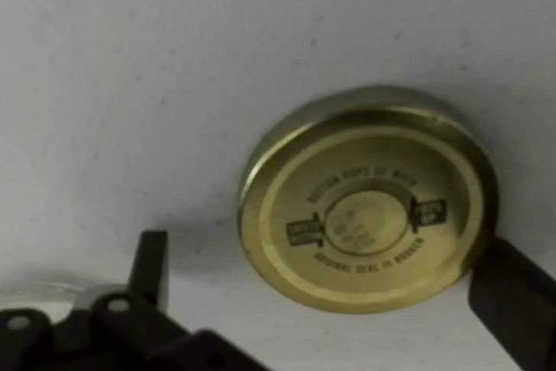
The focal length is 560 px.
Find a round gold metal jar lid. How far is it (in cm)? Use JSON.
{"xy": [371, 189], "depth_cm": 14.0}
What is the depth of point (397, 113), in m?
0.130
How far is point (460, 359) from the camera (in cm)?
18.5
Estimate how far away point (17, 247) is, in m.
0.169
